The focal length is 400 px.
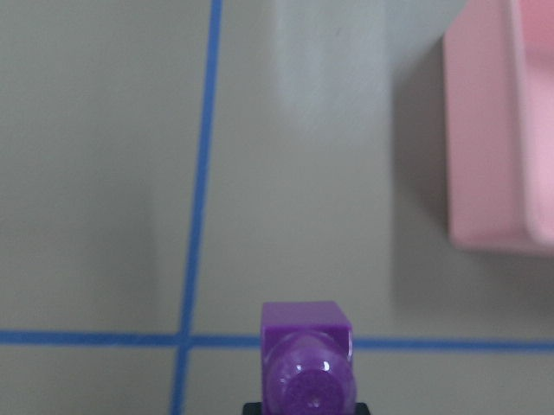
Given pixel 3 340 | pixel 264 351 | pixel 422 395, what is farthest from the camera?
pixel 422 395

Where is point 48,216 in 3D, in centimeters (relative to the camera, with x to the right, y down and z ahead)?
(-18.6, 0.5, 32.8)

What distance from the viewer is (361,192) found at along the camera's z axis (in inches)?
14.89

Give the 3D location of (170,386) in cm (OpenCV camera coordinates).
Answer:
(-8.4, 13.9, 31.6)

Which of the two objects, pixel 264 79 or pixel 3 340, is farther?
pixel 264 79

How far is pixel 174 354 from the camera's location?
1.052 ft

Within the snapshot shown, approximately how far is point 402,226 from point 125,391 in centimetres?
27.2

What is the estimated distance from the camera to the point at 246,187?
0.364 meters

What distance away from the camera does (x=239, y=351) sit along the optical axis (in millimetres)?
332

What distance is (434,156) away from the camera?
387mm

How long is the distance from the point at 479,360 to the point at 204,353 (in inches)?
9.51

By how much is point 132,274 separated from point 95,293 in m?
0.032

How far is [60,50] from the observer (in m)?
0.359

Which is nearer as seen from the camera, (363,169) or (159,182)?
(159,182)

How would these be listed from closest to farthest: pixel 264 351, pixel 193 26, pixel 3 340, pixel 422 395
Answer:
pixel 264 351 < pixel 3 340 < pixel 422 395 < pixel 193 26

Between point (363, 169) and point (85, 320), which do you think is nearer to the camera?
point (85, 320)

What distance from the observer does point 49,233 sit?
1.069ft

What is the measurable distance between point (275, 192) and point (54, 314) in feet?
0.676

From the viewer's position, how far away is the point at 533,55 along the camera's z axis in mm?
394

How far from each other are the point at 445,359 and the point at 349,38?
0.316 metres

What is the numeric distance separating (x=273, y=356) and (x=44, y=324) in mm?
245

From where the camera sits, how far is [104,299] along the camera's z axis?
324 millimetres

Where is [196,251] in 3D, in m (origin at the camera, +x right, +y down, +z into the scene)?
(-0.069, 0.035, 0.342)
